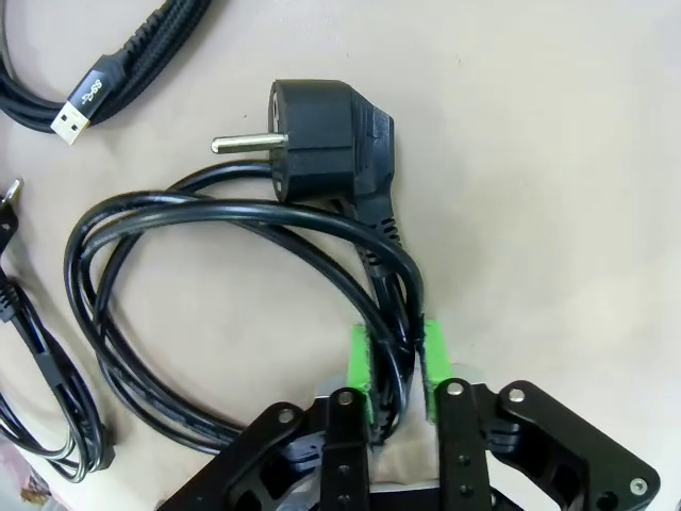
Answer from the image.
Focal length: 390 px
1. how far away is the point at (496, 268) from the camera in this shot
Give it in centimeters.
~14.5 centimetres.
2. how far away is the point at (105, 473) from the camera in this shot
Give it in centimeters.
~23.0 centimetres.
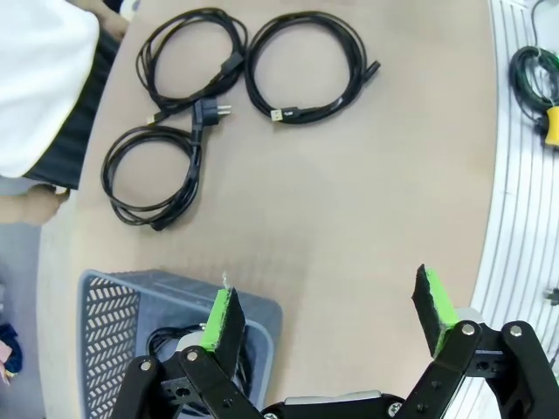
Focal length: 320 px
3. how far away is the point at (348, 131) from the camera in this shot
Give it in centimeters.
~38.4 centimetres.
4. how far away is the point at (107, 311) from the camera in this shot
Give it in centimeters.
~34.4 centimetres.
